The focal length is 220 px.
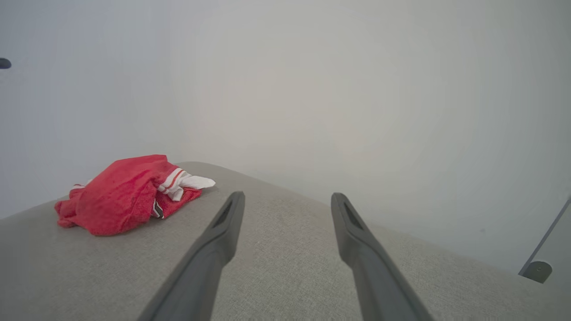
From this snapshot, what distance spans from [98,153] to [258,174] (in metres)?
0.697

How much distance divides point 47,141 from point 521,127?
1.344 metres

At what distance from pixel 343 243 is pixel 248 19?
0.676 metres

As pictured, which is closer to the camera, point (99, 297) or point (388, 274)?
point (388, 274)

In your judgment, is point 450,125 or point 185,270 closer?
point 185,270

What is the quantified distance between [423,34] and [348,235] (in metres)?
0.507

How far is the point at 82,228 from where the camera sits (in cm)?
32.1

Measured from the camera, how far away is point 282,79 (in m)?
0.609

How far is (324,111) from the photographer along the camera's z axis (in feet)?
1.910

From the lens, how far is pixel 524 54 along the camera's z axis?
1.168ft

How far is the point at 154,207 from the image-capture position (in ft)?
1.075

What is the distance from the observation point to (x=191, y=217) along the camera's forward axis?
0.355 meters

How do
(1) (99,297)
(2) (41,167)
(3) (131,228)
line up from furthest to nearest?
1. (2) (41,167)
2. (3) (131,228)
3. (1) (99,297)

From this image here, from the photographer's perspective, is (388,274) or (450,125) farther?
(450,125)

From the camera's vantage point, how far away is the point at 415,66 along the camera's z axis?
449 mm

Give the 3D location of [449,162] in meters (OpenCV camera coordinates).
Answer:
(0.363, 0.007, 0.476)

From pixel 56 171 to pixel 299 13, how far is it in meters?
1.011

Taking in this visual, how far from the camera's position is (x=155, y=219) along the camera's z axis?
1.141 ft

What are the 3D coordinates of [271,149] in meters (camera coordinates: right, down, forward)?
(-0.044, -0.034, 0.699)

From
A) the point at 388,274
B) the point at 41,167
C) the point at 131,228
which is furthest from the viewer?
the point at 41,167

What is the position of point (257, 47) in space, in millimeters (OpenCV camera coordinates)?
(-76, -315, 615)

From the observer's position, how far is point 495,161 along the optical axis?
1.414 ft

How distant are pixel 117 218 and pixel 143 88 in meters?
0.691
